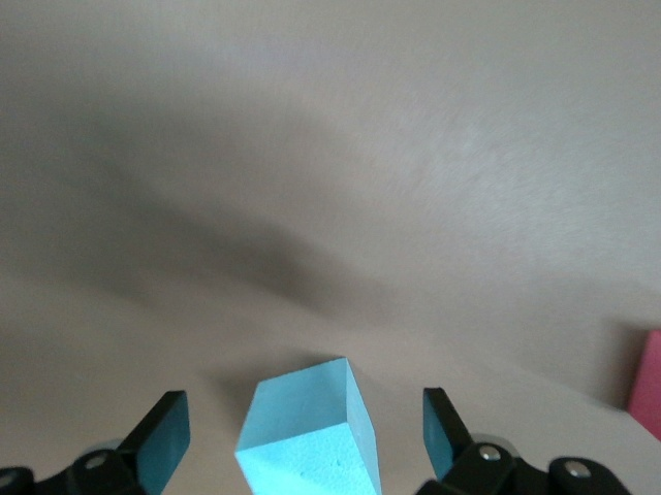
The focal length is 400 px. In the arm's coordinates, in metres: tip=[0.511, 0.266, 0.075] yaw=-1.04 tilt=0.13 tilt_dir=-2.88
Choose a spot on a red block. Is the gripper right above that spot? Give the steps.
Red block: pixel (643, 406)
Going straight down, the gripper lands at: (318, 317)
Offset right in the picture: about 0.196 m
Offset up in the picture: about -0.054 m
Picture right, in the arm's axes = (cos(yaw), sin(yaw)) = (cos(-1.04), sin(-1.04)) = (0.506, -0.862)
Picture up, in the arm's axes = (-sin(yaw), cos(yaw)) = (0.862, 0.506)
Move = offset right * picture right + offset up * picture up = 0.196 * (0.506, -0.862) + (-0.054) * (0.862, 0.506) = (0.053, -0.196) m
New position = tip + move = (0.511, 0.266) + (0.053, -0.196) = (0.564, 0.070) m
Length of the move = sqrt(0.053^2 + (-0.196)^2) = 0.203 m
Lined up (within 0.02 m)? 0.203 >= 0.02, so no
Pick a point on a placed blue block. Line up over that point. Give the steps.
Placed blue block: pixel (306, 440)
Going straight down, the gripper lands at: (318, 317)
Offset right in the picture: about -0.003 m
Offset up in the picture: about -0.039 m
Picture right, in the arm's axes = (cos(yaw), sin(yaw)) = (cos(-1.04), sin(-1.04)) = (0.506, -0.862)
Picture up, in the arm's axes = (-sin(yaw), cos(yaw)) = (0.862, 0.506)
Move = offset right * picture right + offset up * picture up = -0.003 * (0.506, -0.862) + (-0.039) * (0.862, 0.506) = (-0.035, -0.017) m
New position = tip + move = (0.511, 0.266) + (-0.035, -0.017) = (0.476, 0.249) m
Length of the move = sqrt((-0.035)^2 + (-0.017)^2) = 0.039 m
Lined up before moving (within 0.02 m)? 0.039 >= 0.02, so no
